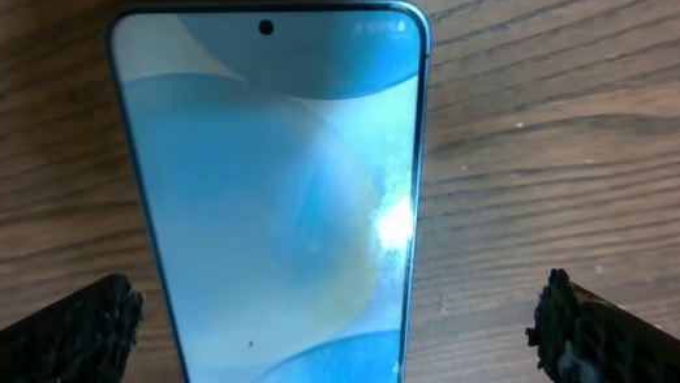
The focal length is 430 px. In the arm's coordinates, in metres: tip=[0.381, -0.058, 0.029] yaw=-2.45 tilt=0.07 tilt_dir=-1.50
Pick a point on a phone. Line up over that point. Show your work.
Phone: pixel (272, 89)
Where the gripper would land: (338, 237)
Error right in the picture ≈ -0.016 m
Error up in the picture ≈ 0.042 m
Picture right, in the arm's axes = (cos(yaw), sin(yaw)) = (cos(-2.45), sin(-2.45)) = (-0.770, -0.638)
Picture up, in the arm's axes = (-sin(yaw), cos(yaw)) = (0.638, -0.770)
Move = error right × picture right + error up × picture up = -0.016 × (-0.770, -0.638) + 0.042 × (0.638, -0.770) = (0.039, -0.022) m
Goal = tip + move = (0.381, -0.058) + (0.039, -0.022) = (0.420, -0.080) m
Distance to move = √(0.039² + (-0.022)²) = 0.045 m
Lined up already (within 0.02 m)? 0.045 ≥ 0.02, so no
